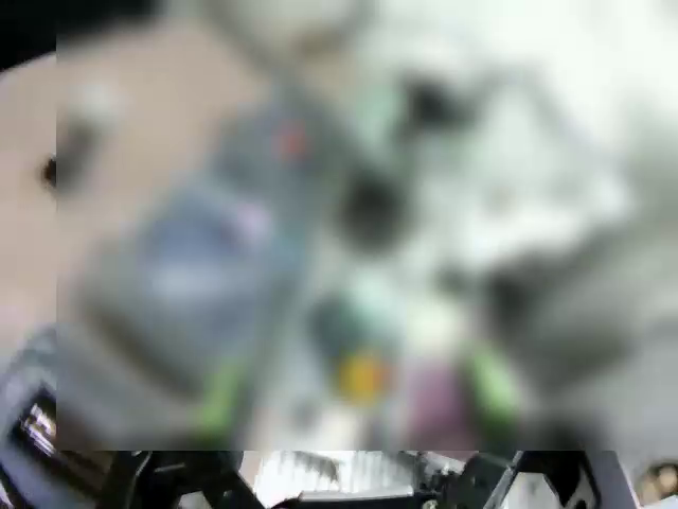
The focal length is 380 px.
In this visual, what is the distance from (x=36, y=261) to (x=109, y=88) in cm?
32.9

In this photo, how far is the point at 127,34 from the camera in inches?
22.54

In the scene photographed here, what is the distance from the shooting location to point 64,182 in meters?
0.367

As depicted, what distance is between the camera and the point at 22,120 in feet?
1.120

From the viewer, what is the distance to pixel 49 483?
213 millimetres

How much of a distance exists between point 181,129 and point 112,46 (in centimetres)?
22.6

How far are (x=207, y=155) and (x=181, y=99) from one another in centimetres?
13.6

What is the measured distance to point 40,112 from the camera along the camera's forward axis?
1.210 feet

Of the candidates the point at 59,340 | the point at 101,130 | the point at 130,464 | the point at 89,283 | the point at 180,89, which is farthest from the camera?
the point at 180,89

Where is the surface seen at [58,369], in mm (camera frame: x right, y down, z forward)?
(-246, 96, 264)

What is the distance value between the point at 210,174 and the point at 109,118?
0.593 ft

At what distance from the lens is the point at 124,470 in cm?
7.9

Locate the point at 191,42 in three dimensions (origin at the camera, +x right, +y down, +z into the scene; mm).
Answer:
(-337, -494, 734)

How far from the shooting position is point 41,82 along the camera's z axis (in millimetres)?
383

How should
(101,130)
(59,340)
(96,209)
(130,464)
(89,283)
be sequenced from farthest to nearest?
(101,130), (96,209), (89,283), (59,340), (130,464)

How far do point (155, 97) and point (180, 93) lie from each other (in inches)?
2.66

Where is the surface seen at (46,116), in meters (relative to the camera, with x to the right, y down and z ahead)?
(-0.385, -0.189, 0.374)

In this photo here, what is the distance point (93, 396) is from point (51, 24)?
0.587m

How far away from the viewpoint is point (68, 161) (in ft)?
1.250

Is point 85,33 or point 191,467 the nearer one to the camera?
point 191,467

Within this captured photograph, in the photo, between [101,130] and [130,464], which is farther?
[101,130]

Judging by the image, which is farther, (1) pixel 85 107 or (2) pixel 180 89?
(2) pixel 180 89

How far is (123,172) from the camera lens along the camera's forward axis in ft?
1.474
